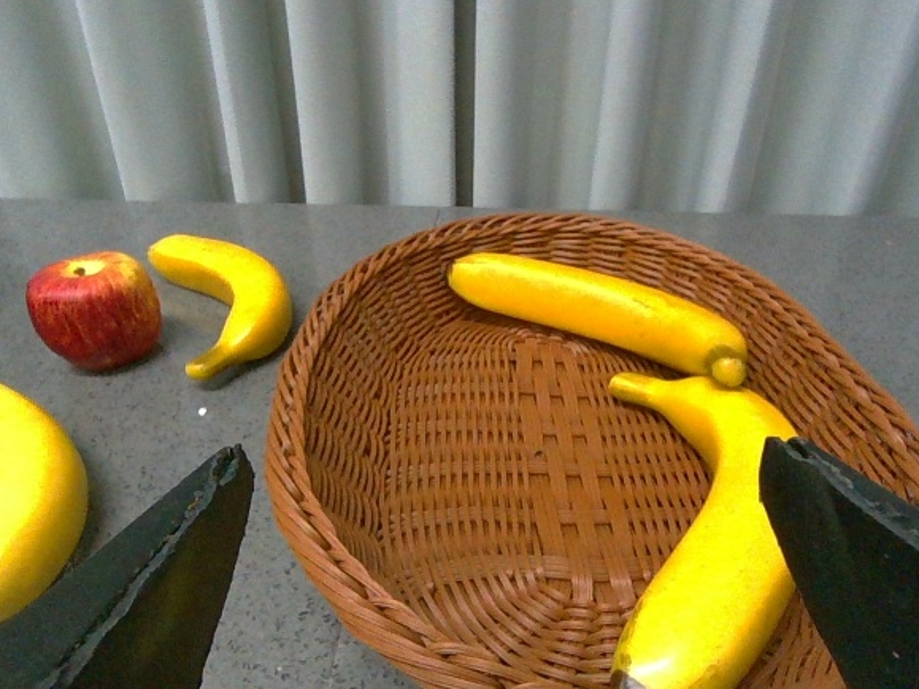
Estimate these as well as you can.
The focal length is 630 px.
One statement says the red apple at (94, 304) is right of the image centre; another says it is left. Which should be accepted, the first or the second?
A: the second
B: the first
A

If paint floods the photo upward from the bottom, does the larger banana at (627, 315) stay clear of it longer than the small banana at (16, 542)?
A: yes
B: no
A

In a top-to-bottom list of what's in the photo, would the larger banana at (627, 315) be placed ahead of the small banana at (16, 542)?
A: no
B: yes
B

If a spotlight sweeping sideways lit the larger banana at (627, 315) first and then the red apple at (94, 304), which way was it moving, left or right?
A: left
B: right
A

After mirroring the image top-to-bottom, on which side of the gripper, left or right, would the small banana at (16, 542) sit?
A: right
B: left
B

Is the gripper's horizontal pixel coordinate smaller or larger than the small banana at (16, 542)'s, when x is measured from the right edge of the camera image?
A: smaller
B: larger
A

